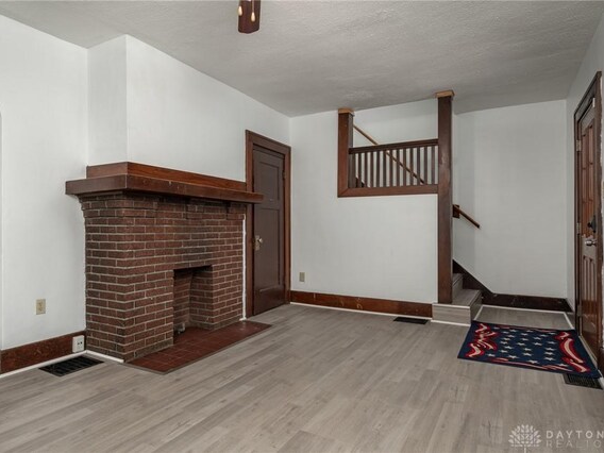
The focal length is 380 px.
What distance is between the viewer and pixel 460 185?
5.47 meters

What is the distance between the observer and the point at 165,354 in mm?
3104

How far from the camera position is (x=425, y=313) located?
14.7ft

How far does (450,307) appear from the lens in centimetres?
429

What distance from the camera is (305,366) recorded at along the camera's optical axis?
9.65ft

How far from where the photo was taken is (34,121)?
2.86 meters

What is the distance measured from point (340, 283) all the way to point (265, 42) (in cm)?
307

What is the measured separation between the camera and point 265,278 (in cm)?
480

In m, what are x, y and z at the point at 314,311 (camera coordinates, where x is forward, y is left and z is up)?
(4.86, -0.15, -1.07)

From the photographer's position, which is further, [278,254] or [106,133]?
[278,254]

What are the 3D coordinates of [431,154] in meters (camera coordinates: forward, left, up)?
(4.66, -1.54, 0.86)

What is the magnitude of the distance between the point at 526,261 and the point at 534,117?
183cm

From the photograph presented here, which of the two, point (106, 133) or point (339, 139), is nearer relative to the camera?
point (106, 133)

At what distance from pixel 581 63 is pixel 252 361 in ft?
13.0

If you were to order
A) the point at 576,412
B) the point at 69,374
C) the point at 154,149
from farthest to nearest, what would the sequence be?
the point at 154,149, the point at 69,374, the point at 576,412

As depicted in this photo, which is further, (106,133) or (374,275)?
(374,275)

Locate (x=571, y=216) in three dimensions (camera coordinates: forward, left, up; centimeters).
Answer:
(450, -306, 11)

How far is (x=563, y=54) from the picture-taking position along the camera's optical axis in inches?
136

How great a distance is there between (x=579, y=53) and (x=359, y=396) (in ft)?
11.2

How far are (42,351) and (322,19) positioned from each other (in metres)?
3.25

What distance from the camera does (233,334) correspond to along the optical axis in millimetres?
3715

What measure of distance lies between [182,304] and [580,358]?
354 cm

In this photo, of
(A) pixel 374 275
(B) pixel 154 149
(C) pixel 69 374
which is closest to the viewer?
(C) pixel 69 374
